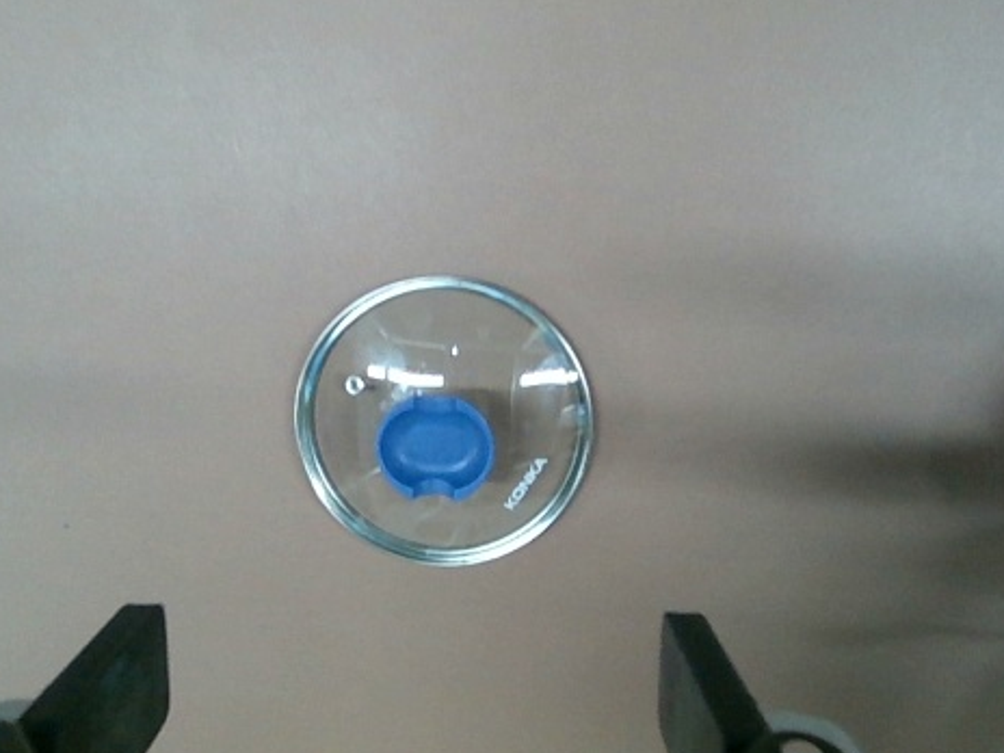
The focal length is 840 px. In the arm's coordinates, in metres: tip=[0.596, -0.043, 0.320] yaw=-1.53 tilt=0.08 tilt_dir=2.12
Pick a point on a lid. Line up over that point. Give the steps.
Lid: at (453, 483)
Where the gripper would land: (488, 380)
Gap right in the picture: about -0.017 m
Gap up in the picture: about -0.047 m
Picture right, in the arm's axes = (cos(yaw), sin(yaw)) = (cos(-1.53), sin(-1.53)) = (0.041, -0.999)
Picture up, in the arm's axes = (-sin(yaw), cos(yaw)) = (0.999, 0.041)
Move = gap right * picture right + gap up * picture up = -0.017 * (0.041, -0.999) + (-0.047) * (0.999, 0.041) = (-0.048, 0.015) m
Target = tip + move = (0.596, -0.043) + (-0.048, 0.015) = (0.548, -0.028) m
Length of the move = sqrt((-0.048)^2 + 0.015^2) = 0.050 m
Lined up to begin with (within 0.02 m)? 0.050 >= 0.02, so no
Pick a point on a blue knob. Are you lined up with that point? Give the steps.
Blue knob: at (433, 442)
Where the gripper would land: (488, 380)
Gap right in the picture: about -0.027 m
Gap up in the picture: about -0.025 m
Picture right, in the arm's axes = (cos(yaw), sin(yaw)) = (cos(-1.53), sin(-1.53)) = (0.041, -0.999)
Picture up, in the arm's axes = (-sin(yaw), cos(yaw)) = (0.999, 0.041)
Move = gap right * picture right + gap up * picture up = -0.027 * (0.041, -0.999) + (-0.025) * (0.999, 0.041) = (-0.026, 0.026) m
Target = tip + move = (0.596, -0.043) + (-0.026, 0.026) = (0.570, -0.017) m
Length of the move = sqrt((-0.026)^2 + 0.026^2) = 0.037 m
Lined up (within 0.02 m)? 0.037 >= 0.02, so no
